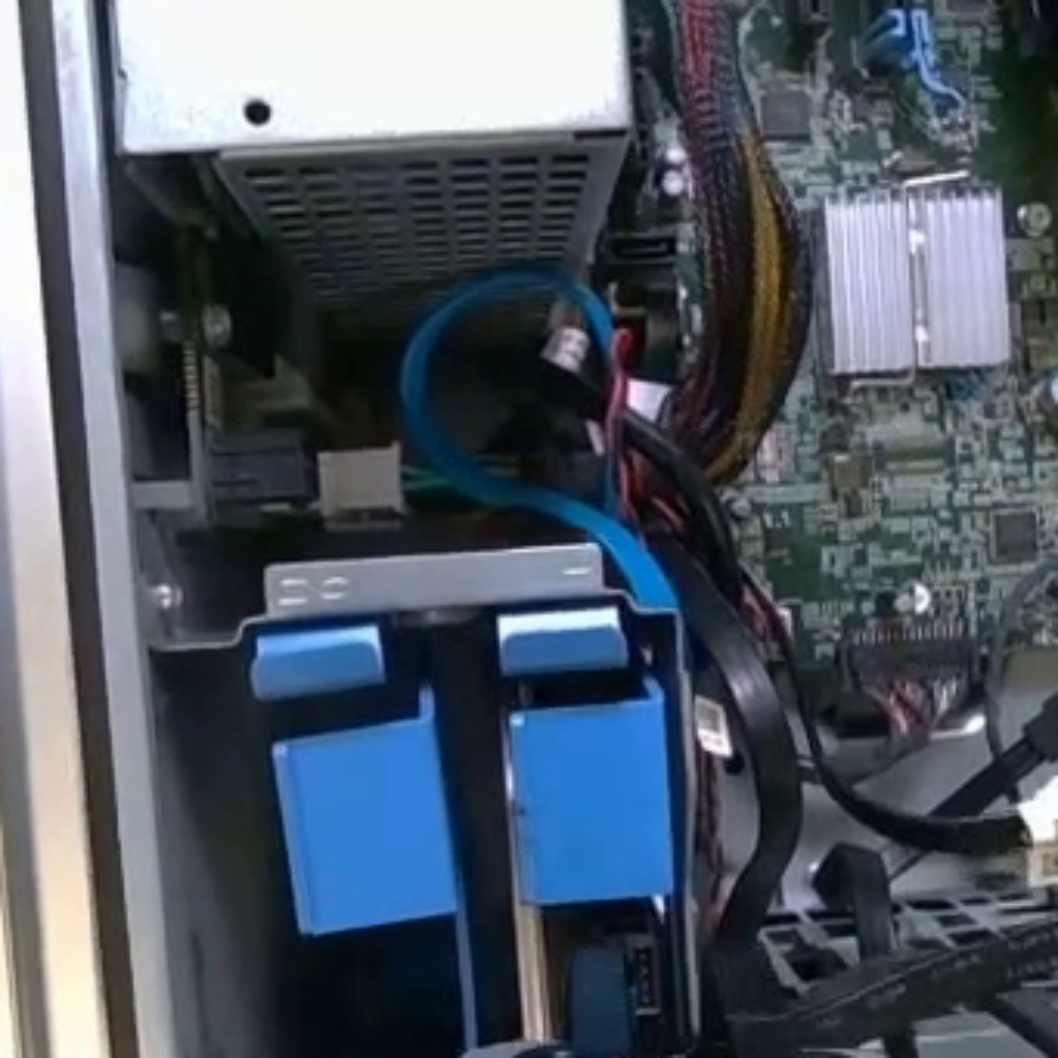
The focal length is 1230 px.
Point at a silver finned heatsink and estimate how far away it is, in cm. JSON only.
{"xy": [916, 259], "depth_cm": 29.1}
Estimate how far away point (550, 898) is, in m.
0.162
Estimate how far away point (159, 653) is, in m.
0.153
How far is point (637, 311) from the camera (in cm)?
28.1
